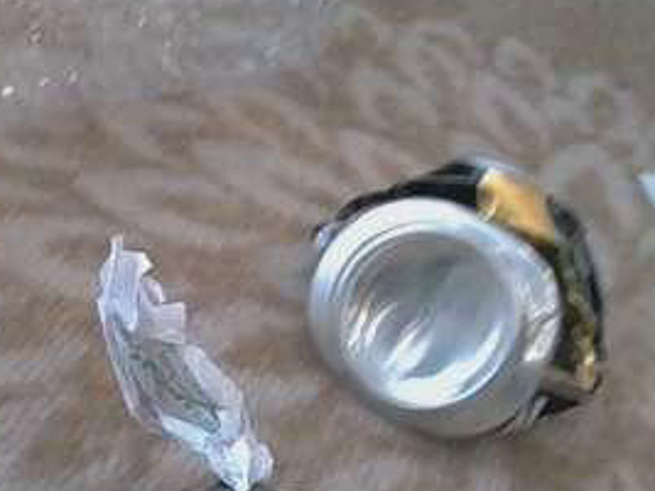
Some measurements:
In this picture, how far from the camera is the crushed shiny can seen at (x=459, y=295)? I need it in cm. Round it.
~26 cm.
In this picture, how far from the camera is point (x=484, y=261)? I need it in cm. Round it.
~26 cm.
In this picture, how far from the camera is point (x=349, y=283)? I need it in cm. Round it.
~26 cm.
In this picture, how far from the camera is point (x=35, y=369)? I need it in cm. Round it.
~24 cm.
In this picture, how far from the camera is point (x=258, y=254)? I need it in cm. Round it.
~31 cm.
In this picture, how far from the camera is point (x=295, y=484)? I need it in cm. Round it.
~24 cm.
Tell me if point (x=558, y=423) is nearer to the camera than 60 cm. Reply YES or NO.
YES.
